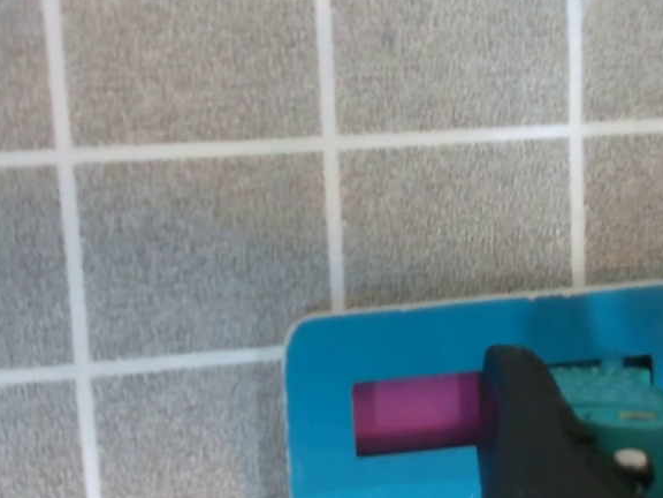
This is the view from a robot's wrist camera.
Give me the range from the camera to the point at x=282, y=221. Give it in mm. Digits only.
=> 129
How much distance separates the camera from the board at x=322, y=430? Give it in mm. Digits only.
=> 127
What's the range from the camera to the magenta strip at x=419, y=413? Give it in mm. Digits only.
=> 129
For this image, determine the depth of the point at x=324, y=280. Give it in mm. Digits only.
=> 130
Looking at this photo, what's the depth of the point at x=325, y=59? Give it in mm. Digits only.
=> 128
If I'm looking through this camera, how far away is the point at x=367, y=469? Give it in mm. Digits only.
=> 128
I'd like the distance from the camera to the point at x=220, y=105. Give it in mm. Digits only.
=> 127
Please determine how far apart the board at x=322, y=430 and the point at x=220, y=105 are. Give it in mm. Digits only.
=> 62
